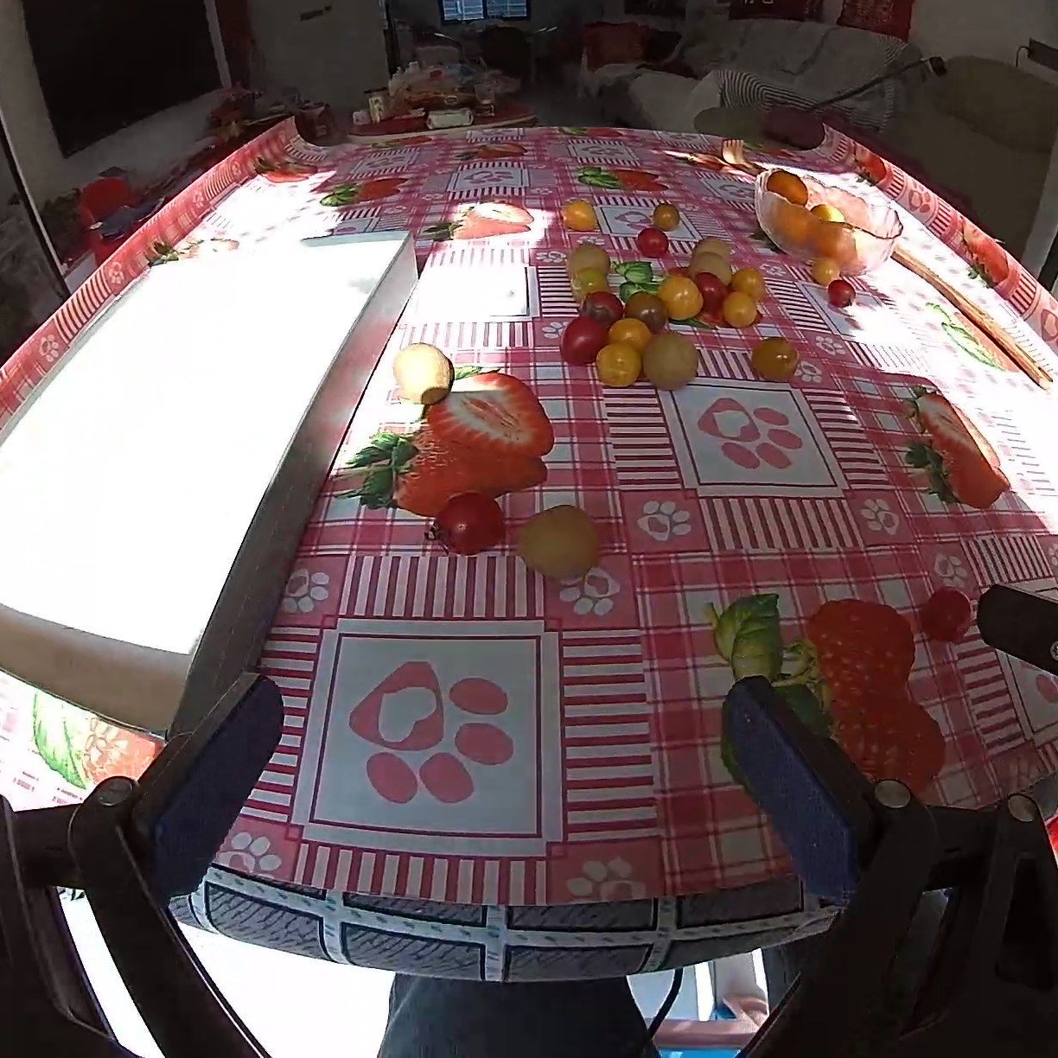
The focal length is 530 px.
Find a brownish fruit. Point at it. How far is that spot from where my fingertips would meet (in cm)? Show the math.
Where the fingertips would meet: pixel (500, 664), depth: about 13.1 cm
Brownish fruit: pixel (559, 540), depth: about 16.1 cm
Forward = object depth - fingertip depth = 16.1 - 13.1 = 3.0 cm
Right of the fingertips: about 1.8 cm
Down from the fingertips: about -3.0 cm
Straight-line distance = sqrt(forward^2 + right^2 + down^2) = sqrt(3.0^2 + 1.8^2 + (-3.0)^2) = 4.6 cm
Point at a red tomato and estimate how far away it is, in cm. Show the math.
Location: (468, 523)
Edges: (447, 549), (495, 500)
Span in the image = sqrt((495 - 447)^2 + (549 - 500)^2) = 69 px
Real span: about 2.3 cm
Depth = focal length * real span / span in the image = 530 * 2.3 / 69 = 17.7 cm
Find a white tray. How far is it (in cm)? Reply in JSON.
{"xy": [151, 445], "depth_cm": 21.8}
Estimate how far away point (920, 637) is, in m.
0.146
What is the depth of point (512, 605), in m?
0.167
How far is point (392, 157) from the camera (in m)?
0.521
